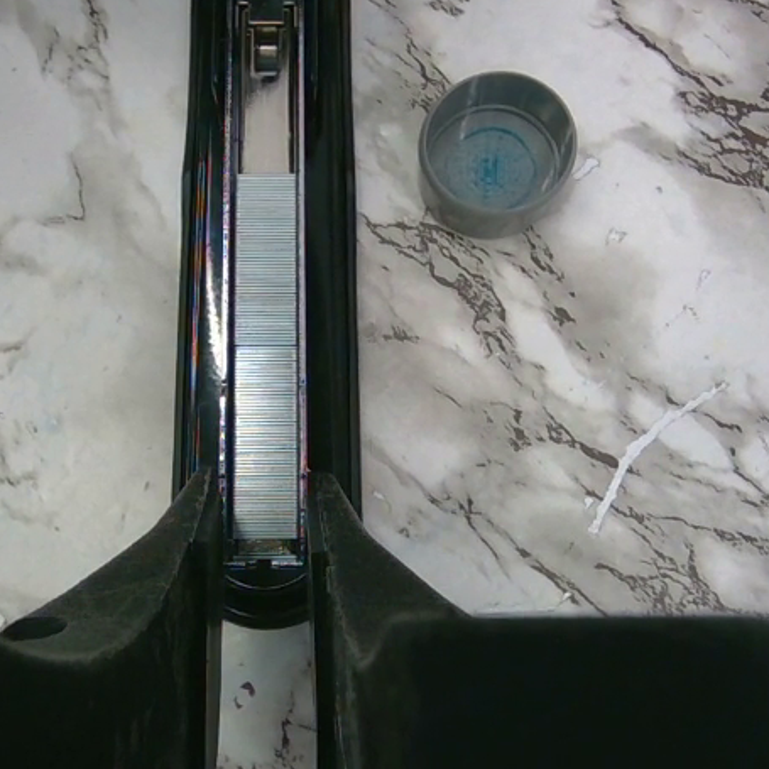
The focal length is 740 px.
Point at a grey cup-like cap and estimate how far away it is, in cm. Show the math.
Position in the image: (501, 136)
Opposite edges: (432, 214), (553, 93)
Apparent size = sqrt((553 - 432)**2 + (214 - 93)**2) = 171 px
Physical size ~ 3.5 cm
Distance = focal length * physical size / apparent size = 740 * 3.5 / 171 = 15.1 cm
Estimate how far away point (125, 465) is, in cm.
17.3
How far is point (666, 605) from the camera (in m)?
0.154
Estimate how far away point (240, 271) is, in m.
0.140
